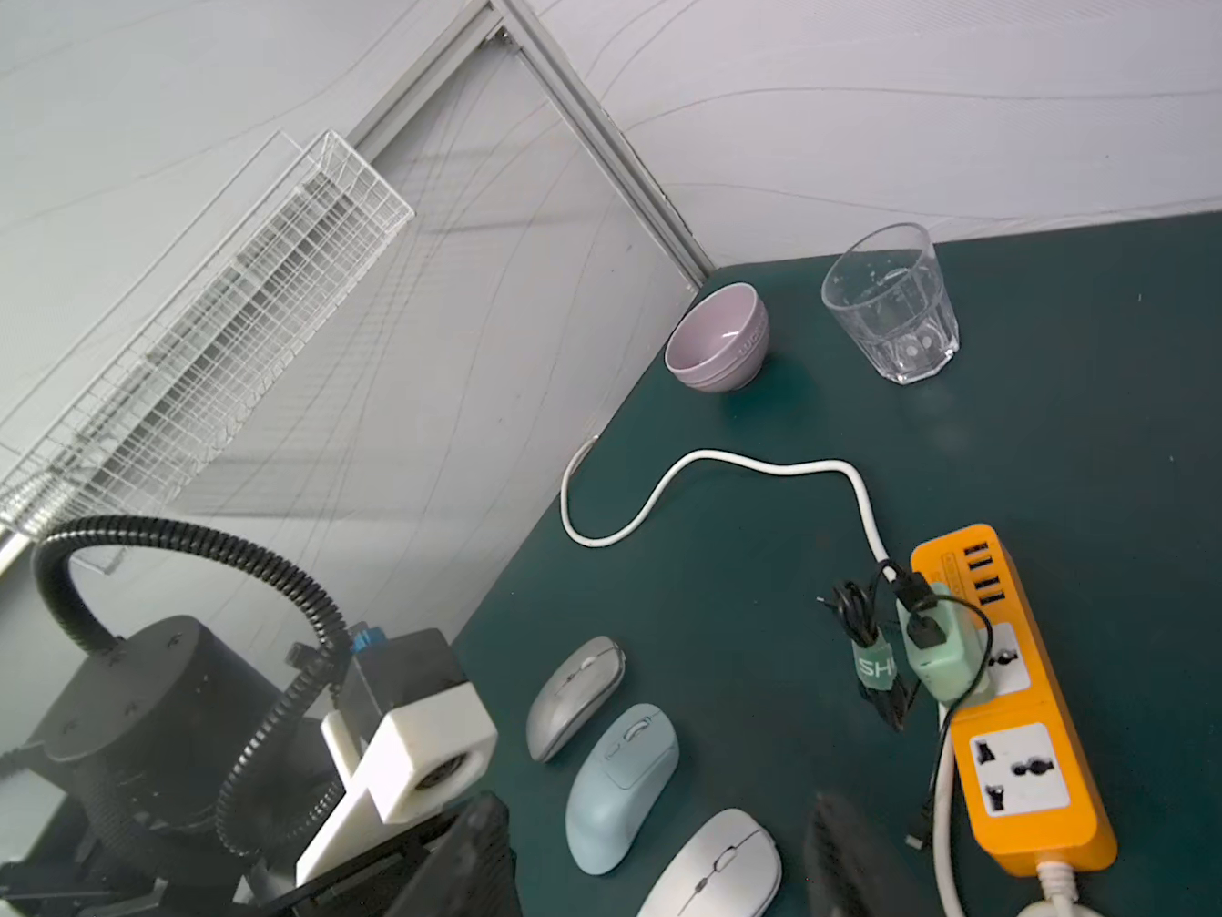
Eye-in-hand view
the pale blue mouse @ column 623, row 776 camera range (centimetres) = 42
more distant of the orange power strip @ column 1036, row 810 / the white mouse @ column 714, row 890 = white mouse
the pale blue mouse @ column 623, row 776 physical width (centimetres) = 5
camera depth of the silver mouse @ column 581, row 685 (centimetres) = 51
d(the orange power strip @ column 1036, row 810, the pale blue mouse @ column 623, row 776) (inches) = 10
